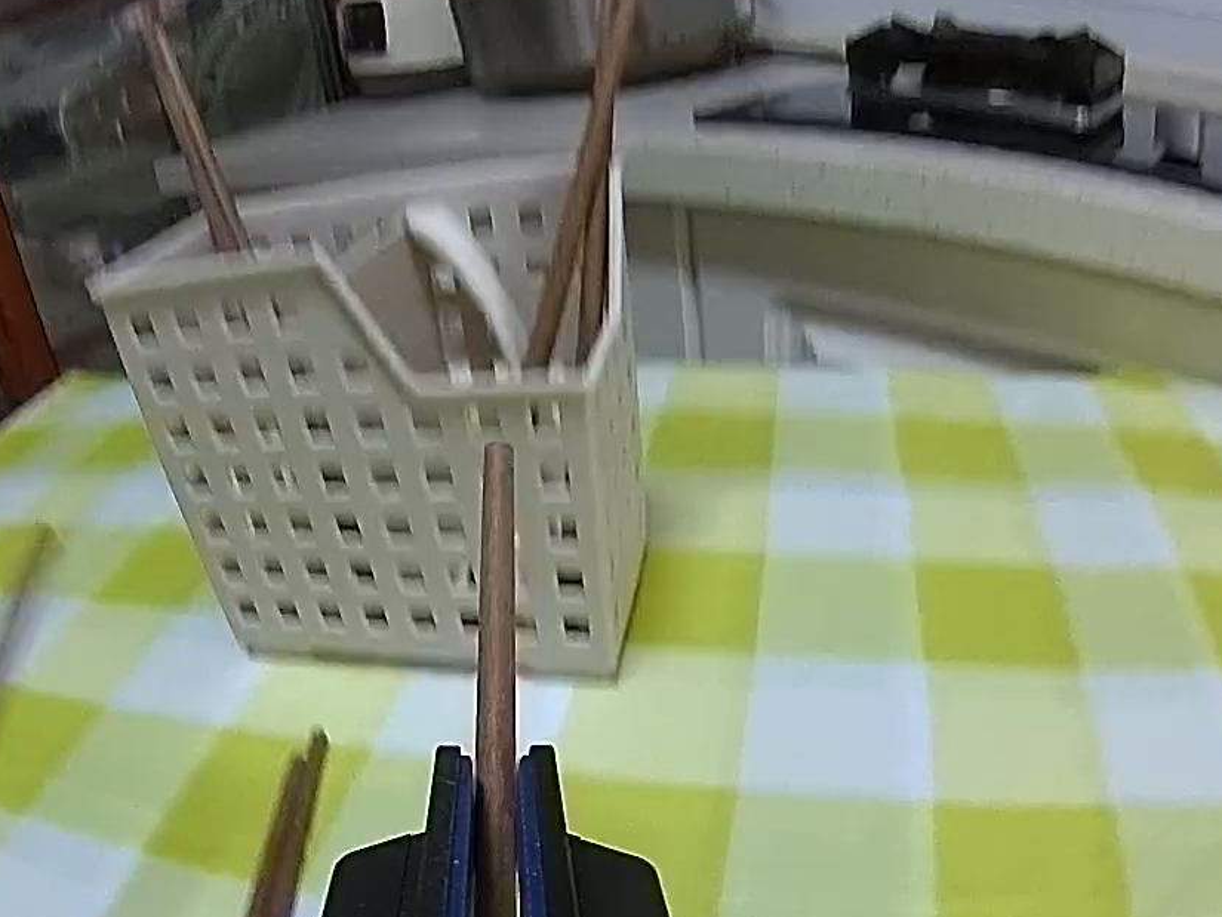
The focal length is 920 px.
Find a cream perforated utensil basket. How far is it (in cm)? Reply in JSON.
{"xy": [316, 381], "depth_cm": 24.8}
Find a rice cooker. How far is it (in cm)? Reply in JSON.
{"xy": [397, 34], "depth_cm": 100.9}
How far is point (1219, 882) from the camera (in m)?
0.18
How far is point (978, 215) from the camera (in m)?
0.42
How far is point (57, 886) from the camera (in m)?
0.25
